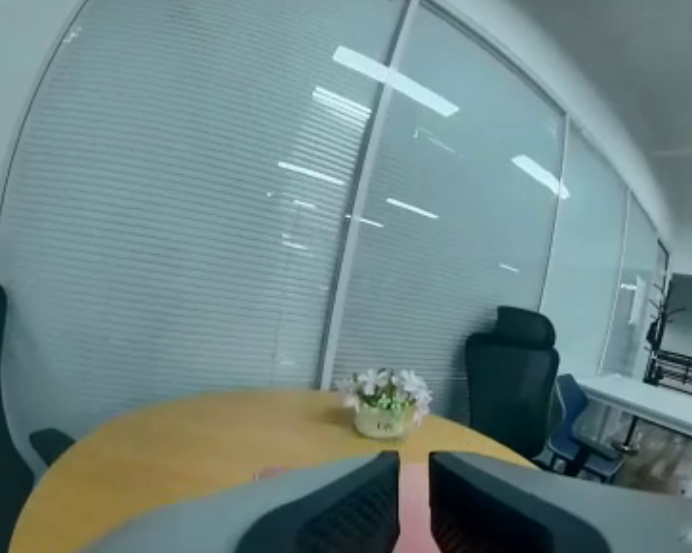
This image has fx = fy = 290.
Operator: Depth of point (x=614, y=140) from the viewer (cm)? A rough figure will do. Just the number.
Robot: 160
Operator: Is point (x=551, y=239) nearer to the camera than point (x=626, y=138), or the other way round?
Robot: point (x=551, y=239)
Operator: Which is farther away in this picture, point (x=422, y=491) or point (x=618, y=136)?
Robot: point (x=618, y=136)
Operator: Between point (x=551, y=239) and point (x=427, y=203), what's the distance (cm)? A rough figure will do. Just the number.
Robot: 86
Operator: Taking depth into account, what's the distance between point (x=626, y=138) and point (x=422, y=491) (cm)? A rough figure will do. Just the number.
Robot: 305
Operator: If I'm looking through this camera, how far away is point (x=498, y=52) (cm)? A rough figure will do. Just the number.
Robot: 113
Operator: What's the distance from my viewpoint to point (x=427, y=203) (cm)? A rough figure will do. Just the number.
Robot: 106
